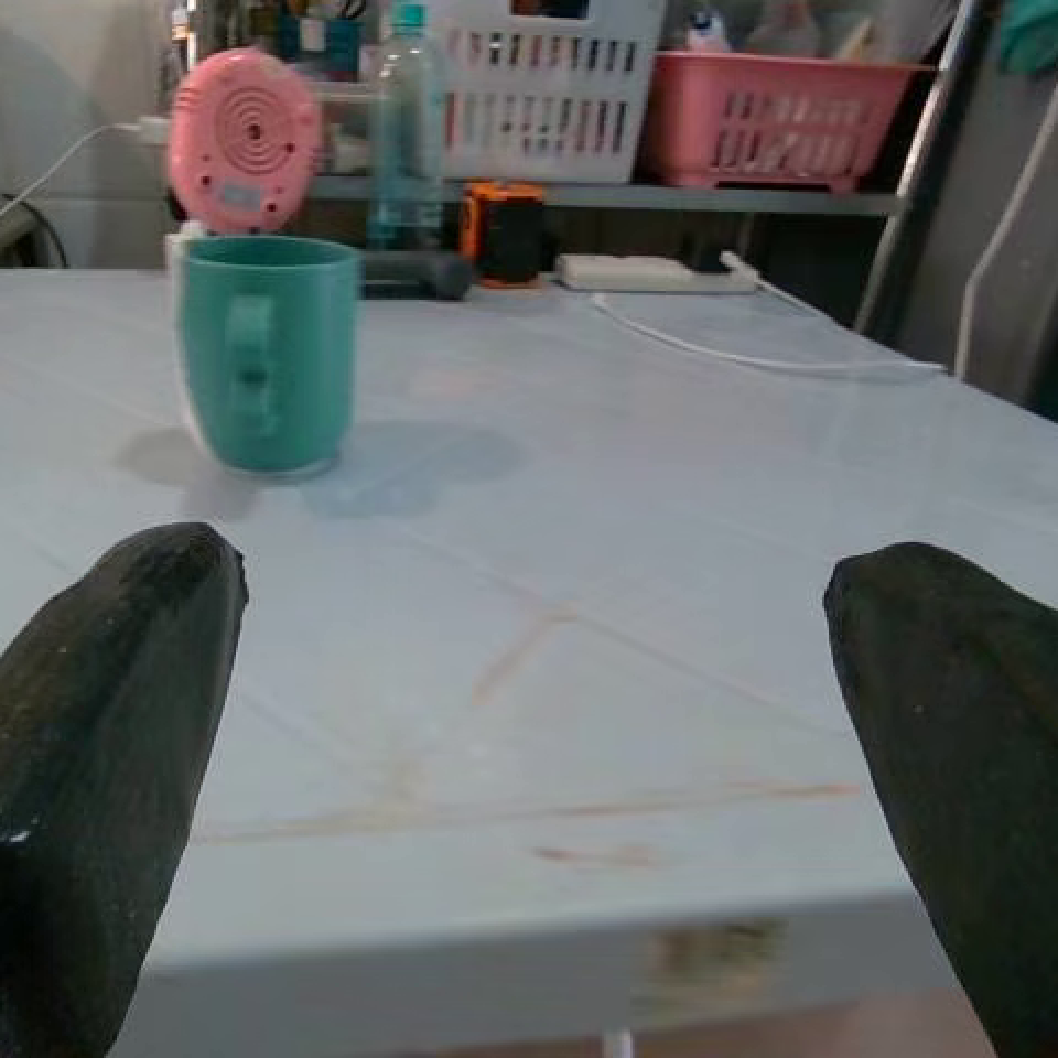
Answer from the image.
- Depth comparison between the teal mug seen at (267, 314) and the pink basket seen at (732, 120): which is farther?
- The pink basket is deeper.
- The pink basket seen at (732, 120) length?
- About 243 mm, I think.
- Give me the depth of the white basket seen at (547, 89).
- Roughly 810 mm from the viewpoint.
